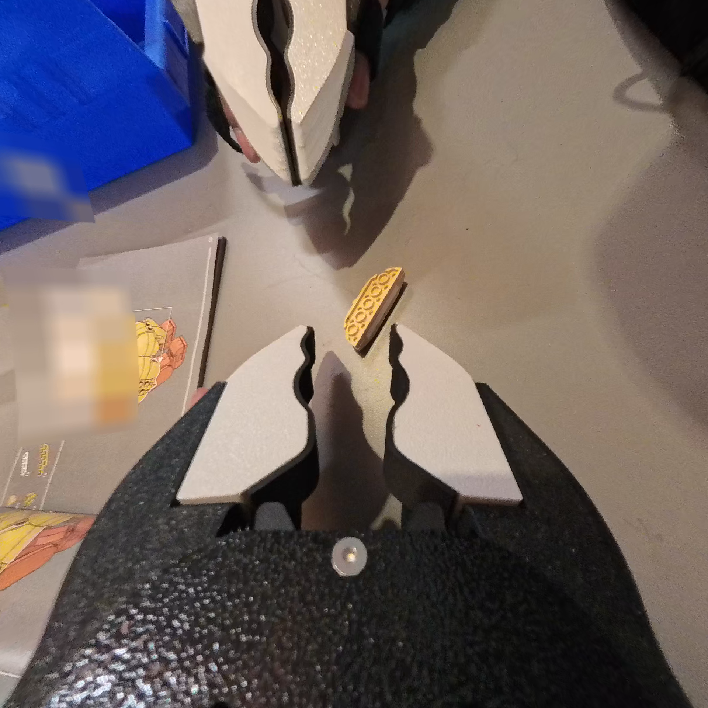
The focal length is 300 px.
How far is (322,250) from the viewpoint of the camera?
18.4 centimetres

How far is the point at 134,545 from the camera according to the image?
5.4 cm

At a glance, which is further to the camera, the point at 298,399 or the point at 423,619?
the point at 298,399

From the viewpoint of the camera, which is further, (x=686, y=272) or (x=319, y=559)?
(x=686, y=272)

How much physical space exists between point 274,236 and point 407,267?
0.092 metres

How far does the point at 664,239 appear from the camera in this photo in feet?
0.458

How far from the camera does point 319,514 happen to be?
0.140 metres

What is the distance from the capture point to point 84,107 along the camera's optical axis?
20.0 cm

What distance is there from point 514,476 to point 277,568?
0.169 feet

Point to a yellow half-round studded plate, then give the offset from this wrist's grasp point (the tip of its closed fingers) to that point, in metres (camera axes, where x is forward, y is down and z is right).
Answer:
(373,308), offset (0.011, -0.013, 0.011)

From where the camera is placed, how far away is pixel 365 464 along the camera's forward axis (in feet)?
0.464

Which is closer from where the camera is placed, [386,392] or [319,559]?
[319,559]

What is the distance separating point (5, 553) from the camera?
123 millimetres

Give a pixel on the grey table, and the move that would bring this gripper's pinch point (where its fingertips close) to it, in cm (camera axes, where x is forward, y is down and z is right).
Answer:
(536, 344), offset (-0.3, 0.6, 8.7)

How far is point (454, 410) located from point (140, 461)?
79mm

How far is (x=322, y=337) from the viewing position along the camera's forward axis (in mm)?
167

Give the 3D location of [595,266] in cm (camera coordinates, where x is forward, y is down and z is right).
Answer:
(14.4, -4.2, 11.7)

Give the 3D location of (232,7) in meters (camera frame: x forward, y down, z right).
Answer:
(0.115, -0.134, -0.047)

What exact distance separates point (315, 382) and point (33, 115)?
261 mm
